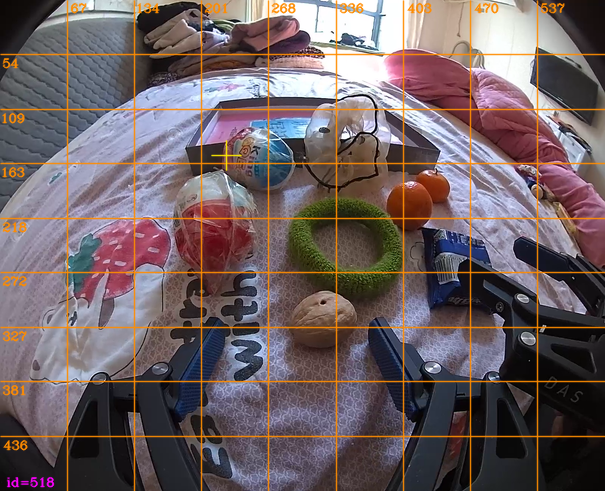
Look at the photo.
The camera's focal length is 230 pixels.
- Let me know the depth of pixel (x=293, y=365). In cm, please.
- 11.0 cm
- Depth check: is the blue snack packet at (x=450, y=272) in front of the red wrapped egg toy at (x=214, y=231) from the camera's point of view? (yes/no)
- no
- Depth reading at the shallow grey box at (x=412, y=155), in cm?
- 23.8 cm
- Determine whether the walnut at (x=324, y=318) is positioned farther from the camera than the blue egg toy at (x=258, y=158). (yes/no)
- no
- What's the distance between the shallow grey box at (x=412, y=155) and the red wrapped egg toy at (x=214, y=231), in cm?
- 24.6 cm
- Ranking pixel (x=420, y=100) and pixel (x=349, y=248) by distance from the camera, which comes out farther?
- pixel (x=420, y=100)
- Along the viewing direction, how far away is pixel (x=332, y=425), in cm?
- 9.1 cm
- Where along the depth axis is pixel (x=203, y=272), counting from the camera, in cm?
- 11.9 cm
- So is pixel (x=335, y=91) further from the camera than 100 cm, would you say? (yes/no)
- no
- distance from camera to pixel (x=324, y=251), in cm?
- 16.0 cm
